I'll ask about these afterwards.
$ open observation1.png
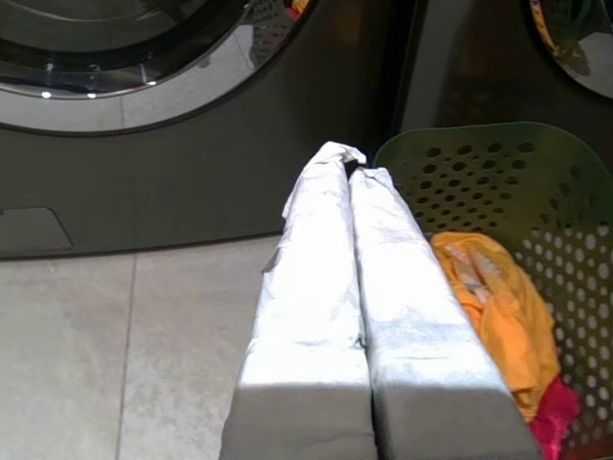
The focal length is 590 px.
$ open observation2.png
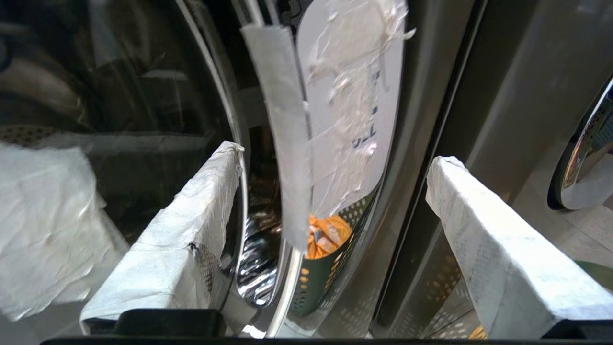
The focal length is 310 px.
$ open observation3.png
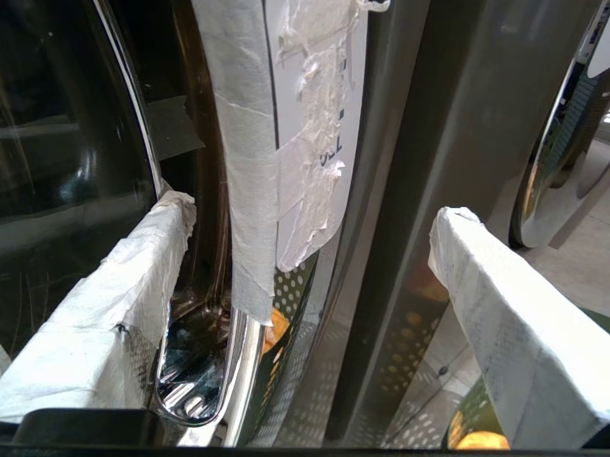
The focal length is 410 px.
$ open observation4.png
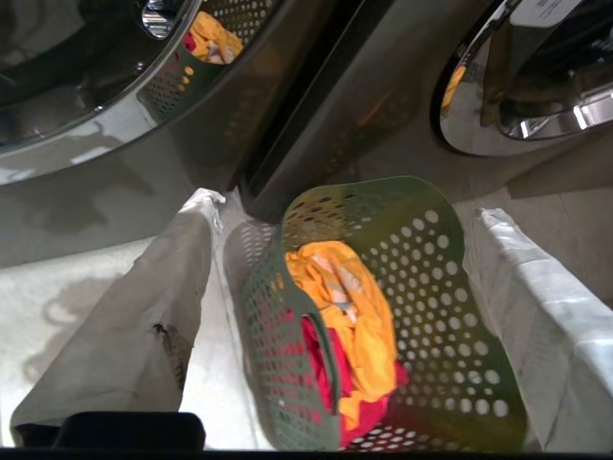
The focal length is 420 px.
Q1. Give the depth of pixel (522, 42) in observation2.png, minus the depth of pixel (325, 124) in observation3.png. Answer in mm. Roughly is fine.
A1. 38 millimeters

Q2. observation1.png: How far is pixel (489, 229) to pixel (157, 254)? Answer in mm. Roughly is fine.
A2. 511 millimeters

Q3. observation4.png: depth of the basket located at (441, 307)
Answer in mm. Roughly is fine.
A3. 593 millimeters

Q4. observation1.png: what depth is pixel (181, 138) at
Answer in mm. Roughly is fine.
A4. 730 millimeters

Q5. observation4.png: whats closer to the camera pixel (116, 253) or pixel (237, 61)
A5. pixel (237, 61)

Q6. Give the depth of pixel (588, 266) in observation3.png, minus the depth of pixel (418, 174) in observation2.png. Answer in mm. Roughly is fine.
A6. 740 millimeters

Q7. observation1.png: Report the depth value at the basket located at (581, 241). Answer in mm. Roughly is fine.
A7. 706 millimeters

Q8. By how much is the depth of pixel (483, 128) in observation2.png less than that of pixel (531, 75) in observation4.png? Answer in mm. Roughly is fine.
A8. 248 millimeters

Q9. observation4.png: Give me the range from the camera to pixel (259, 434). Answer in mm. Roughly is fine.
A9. 659 millimeters

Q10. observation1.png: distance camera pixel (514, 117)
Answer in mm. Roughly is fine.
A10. 755 millimeters

